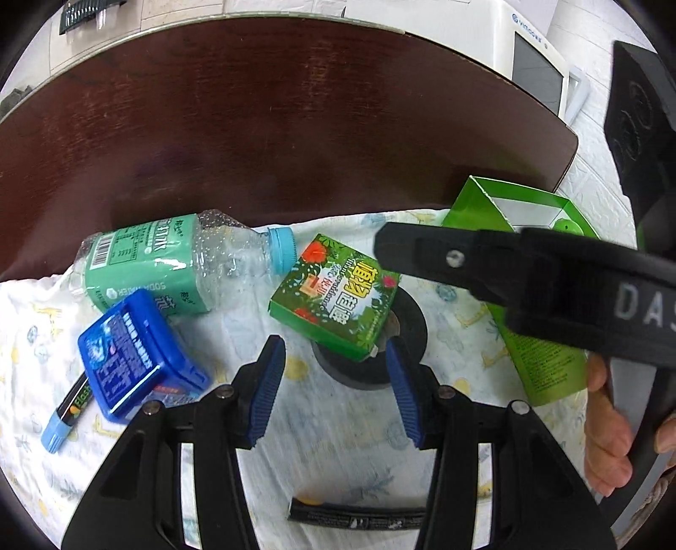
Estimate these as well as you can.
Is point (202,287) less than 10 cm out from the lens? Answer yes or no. No.
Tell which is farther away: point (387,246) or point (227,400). The more distant is point (387,246).
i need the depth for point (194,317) About 14.8 cm from the camera.
